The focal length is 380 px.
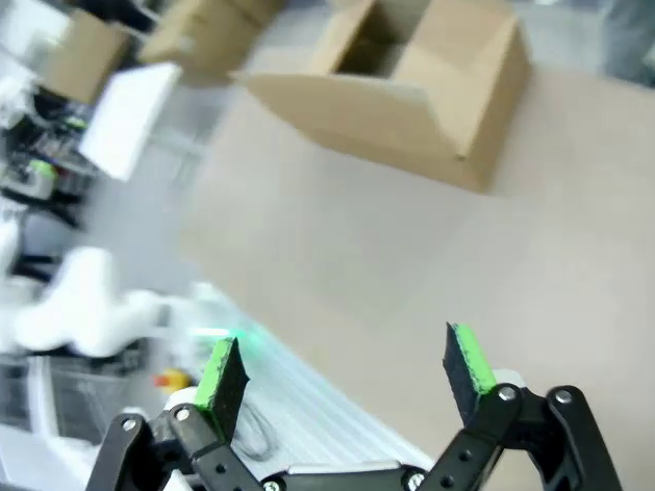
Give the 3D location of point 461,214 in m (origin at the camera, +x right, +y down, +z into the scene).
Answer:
(0.189, -0.044, 0.512)

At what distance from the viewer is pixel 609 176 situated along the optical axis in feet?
1.278

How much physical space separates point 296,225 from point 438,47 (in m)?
0.402

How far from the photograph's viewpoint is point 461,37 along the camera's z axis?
17.22 inches

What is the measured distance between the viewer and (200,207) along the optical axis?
37.14 inches

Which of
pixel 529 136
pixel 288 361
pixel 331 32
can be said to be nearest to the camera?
pixel 529 136

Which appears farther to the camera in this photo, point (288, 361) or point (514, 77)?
point (288, 361)

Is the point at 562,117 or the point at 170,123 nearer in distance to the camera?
the point at 562,117

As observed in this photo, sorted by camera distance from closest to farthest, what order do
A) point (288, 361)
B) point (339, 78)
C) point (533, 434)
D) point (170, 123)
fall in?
point (533, 434) → point (339, 78) → point (288, 361) → point (170, 123)

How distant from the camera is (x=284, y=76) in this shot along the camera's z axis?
451 millimetres

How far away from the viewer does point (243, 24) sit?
248.3 cm

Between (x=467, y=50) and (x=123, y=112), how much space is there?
2.068m

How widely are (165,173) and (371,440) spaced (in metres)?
2.885

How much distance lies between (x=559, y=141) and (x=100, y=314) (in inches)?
34.03

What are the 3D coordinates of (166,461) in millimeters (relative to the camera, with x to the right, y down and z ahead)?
(-49, 65, 94)

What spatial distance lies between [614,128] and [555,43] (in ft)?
4.239

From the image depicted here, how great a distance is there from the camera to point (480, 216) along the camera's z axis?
1.619ft

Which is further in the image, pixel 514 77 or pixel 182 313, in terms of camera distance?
pixel 182 313

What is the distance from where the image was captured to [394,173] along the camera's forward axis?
1.985 ft

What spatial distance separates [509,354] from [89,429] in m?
3.493

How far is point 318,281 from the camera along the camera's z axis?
638mm

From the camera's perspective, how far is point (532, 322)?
40.9 cm

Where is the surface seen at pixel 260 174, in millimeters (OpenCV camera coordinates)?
(-146, -157, 817)
